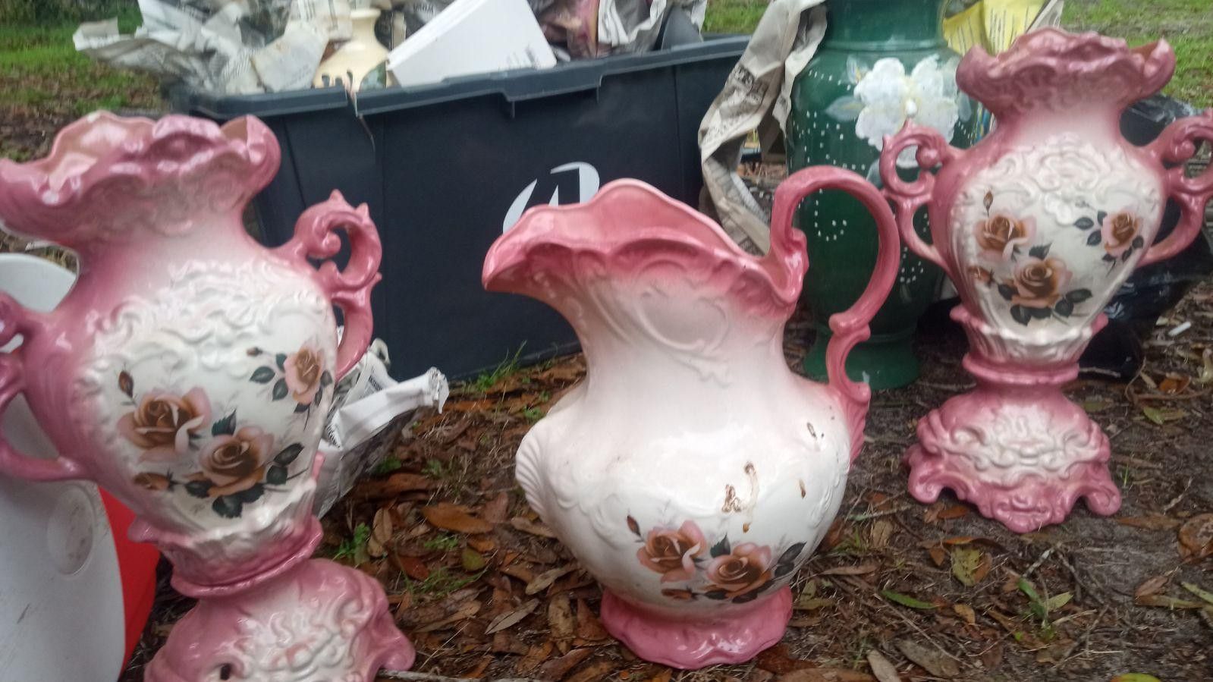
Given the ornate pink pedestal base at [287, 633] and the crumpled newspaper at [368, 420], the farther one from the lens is the crumpled newspaper.
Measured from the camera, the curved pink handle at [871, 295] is 35 in away.
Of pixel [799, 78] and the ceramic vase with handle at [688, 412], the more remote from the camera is pixel [799, 78].
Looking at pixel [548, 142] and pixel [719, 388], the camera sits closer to pixel [719, 388].
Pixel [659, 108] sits 52 in from the camera.
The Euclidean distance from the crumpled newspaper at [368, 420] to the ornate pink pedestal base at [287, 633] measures 8 in.
